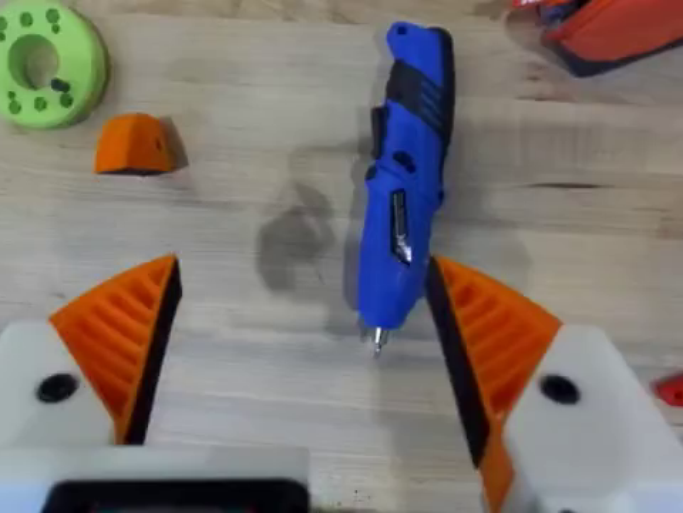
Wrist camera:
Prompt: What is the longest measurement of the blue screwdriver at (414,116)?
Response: Approx. 197 millimetres.

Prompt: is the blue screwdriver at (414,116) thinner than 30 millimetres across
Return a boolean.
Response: False

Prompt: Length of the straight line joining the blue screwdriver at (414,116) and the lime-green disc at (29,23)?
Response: Approx. 278 millimetres.

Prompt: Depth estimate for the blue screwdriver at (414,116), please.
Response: Approx. 336 millimetres.

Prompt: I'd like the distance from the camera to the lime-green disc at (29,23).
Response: Approx. 368 millimetres.

